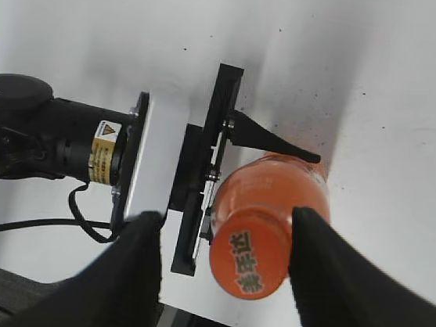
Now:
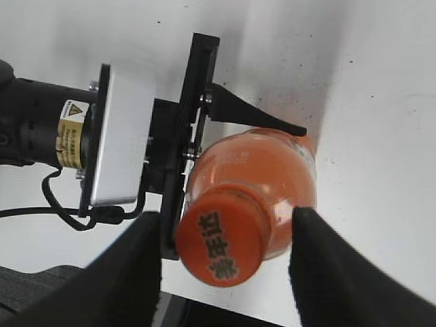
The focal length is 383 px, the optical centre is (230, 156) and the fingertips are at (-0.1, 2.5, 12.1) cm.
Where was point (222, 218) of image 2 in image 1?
[251, 237]
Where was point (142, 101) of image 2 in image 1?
[176, 127]
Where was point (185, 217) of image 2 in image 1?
[218, 235]
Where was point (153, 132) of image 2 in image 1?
[182, 155]
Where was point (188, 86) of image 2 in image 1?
[212, 112]
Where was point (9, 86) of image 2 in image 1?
[48, 105]
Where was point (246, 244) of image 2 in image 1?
[272, 262]
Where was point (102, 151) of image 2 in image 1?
[137, 170]
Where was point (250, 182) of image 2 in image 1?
[275, 203]
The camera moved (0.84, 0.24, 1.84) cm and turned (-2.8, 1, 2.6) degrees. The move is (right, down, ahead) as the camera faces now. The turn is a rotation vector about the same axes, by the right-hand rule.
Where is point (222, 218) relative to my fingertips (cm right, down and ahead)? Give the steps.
Match in image 1: (251, 237)
Lens distortion: small
Corrected for the turn = (251, 237) rotated by (2.8, -1, -2.6) degrees = (247, 217)
Parallax in x = 247 - 222 = 25 px
Pixels from centre = 247 - 230 = 17 px
Depth = (focal length * move right - pixels from centre * move ahead) / parallax = (383 * 0.84 - 17 * 1.84) / 25 = (321.72 - 31.28) / 25 = 290.44 / 25 = 11.6 cm
Right of the camera = (x - centre x) * depth / focal length = (222 - 230) * 11.6 / 383 = -0.2 cm
Down from the camera = (y - centre y) * depth / focal length = (218 - 156) * 11.6 / 383 = 1.9 cm
Offset = (right, down, depth) - fingertips = (-0.2, 1.9, 11.6) - (-0.1, 2.5, 12.1) = (-0.1, -0.6, -0.5) cm
Is that point where the fingertips would close? yes
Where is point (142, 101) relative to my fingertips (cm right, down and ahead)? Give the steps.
Match in image 1: (176, 127)
Lens distortion: small
Corrected for the turn = (176, 127) rotated by (2.8, -1, -2.6) degrees = (167, 111)
Parallax in x = 167 - 142 = 25 px
Pixels from centre = 167 - 230 = -63 px
Depth = (focal length * move right - pixels from centre * move ahead) / parallax = (383 * 0.84 - (-63) * 1.84) / 25 = (321.72 - (-115.92)) / 25 = 437.64 / 25 = 17.5 cm
Right of the camera = (x - centre x) * depth / focal length = (142 - 230) * 17.5 / 383 = -4.0 cm
Down from the camera = (y - centre y) * depth / focal length = (101 - 156) * 17.5 / 383 = -2.5 cm
Offset = (right, down, depth) - fingertips = (-4.0, -2.5, 17.5) - (-0.1, 2.5, 12.1) = (-3.9, -5.0, 5.4) cm
Is that point where the fingertips would close? no
